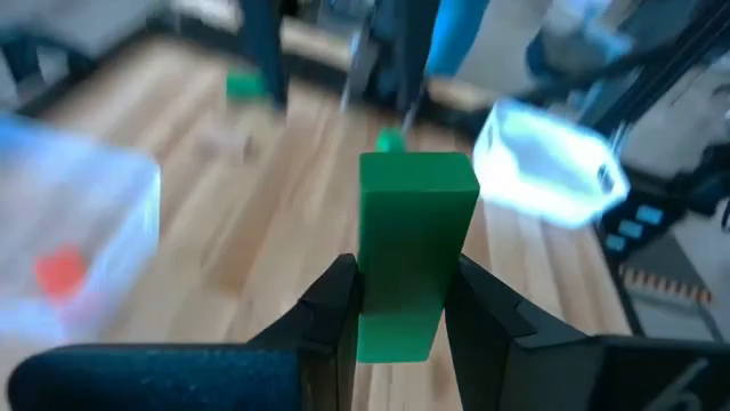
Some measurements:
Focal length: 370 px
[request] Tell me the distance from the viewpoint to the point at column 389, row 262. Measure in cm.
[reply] 9.0 centimeters
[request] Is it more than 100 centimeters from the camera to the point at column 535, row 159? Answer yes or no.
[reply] no
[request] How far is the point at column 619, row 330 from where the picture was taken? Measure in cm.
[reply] 43.7 centimeters
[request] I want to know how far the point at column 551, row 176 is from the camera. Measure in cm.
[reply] 58.9 centimeters
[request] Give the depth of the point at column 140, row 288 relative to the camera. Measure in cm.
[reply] 31.5 centimeters
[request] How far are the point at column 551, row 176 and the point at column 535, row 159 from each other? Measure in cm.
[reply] 3.8 centimeters
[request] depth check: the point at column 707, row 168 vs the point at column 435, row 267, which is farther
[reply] the point at column 707, row 168
